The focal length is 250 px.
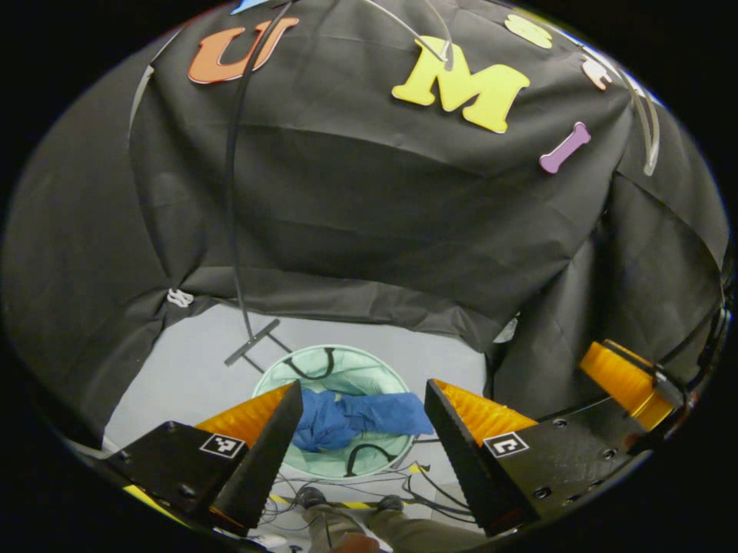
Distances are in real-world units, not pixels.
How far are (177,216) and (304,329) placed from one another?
78.2 centimetres

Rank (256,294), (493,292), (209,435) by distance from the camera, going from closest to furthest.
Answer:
(209,435) → (493,292) → (256,294)

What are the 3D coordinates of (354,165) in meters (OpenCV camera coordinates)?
(-0.036, -0.330, 0.583)

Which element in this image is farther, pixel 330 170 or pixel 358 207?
pixel 358 207

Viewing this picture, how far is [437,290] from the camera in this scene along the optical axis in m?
0.952

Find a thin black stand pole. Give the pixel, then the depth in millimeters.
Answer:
(231, 200), 455 millimeters

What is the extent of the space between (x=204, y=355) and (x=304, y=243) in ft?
2.431

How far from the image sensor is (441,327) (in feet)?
3.518

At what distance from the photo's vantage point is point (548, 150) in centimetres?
50.4

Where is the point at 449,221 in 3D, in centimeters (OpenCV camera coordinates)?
(25.2, -19.7, 72.6)

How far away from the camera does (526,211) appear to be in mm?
659

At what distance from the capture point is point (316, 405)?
0.527 meters

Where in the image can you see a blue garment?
(357,416)

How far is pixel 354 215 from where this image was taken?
0.714 metres

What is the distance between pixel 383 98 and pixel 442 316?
959 mm

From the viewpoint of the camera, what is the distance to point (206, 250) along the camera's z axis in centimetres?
78.5

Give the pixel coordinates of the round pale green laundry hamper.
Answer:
(307, 367)

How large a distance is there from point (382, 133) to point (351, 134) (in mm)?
76

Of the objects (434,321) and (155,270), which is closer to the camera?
(155,270)

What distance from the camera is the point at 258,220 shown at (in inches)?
27.92
